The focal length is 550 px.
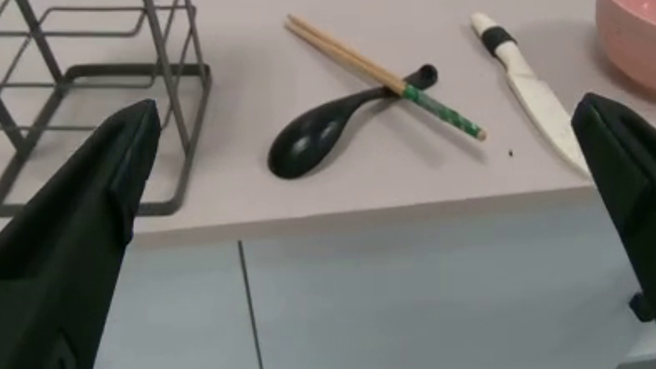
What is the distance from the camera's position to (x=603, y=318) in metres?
0.528

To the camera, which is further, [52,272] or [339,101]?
[339,101]

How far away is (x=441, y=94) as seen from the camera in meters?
0.423

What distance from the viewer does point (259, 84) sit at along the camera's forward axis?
1.421 ft

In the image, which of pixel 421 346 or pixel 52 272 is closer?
pixel 52 272

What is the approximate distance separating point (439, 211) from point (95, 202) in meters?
0.278

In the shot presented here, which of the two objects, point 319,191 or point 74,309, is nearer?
point 74,309

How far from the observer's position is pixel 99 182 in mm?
99

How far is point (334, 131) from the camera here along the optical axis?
36.0cm

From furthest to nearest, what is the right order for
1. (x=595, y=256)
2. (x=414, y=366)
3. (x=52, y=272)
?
1. (x=414, y=366)
2. (x=595, y=256)
3. (x=52, y=272)

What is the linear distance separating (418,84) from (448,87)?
2.6 centimetres

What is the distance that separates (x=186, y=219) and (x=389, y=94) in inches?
6.81

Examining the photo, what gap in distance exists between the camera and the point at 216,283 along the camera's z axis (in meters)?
0.396

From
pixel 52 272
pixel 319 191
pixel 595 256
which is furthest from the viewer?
pixel 595 256

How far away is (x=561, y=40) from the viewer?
0.480 metres

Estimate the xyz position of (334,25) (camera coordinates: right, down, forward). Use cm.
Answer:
(0.6, -14.9, 50.0)

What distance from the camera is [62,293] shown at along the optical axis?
8.1 cm

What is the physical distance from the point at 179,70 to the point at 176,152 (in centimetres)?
7.3

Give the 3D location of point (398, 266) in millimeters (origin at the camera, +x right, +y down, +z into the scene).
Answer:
(52, 60, 410)

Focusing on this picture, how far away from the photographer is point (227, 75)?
0.441m

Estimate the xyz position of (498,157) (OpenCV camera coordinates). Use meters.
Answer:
(0.117, -0.019, 0.372)

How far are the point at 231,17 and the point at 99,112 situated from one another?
169mm

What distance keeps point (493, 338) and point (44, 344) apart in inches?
19.81
